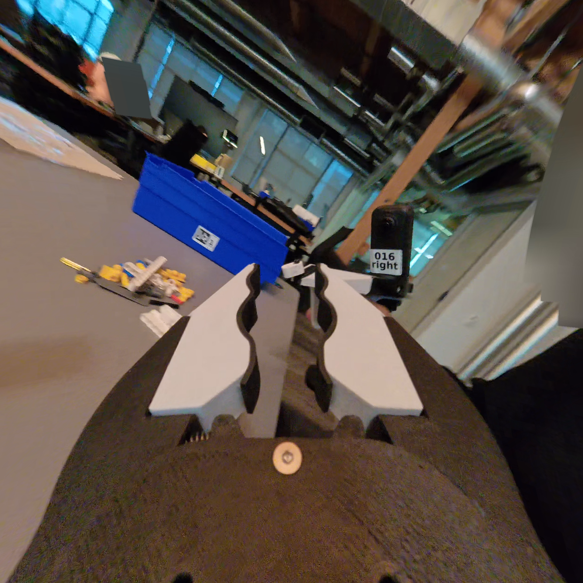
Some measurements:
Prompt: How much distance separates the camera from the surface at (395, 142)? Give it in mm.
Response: approximately 4017 millimetres

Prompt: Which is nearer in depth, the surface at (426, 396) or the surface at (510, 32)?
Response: the surface at (426, 396)

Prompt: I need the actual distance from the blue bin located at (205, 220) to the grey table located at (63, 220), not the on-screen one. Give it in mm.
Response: approximately 192 millimetres

